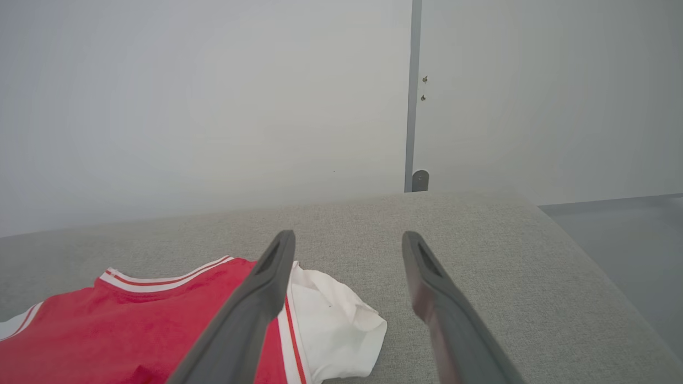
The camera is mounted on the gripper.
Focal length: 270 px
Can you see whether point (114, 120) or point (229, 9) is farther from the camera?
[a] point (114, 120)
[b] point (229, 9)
a

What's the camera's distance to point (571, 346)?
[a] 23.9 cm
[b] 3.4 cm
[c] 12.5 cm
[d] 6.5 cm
a

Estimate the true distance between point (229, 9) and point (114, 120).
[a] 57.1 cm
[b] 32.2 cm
b

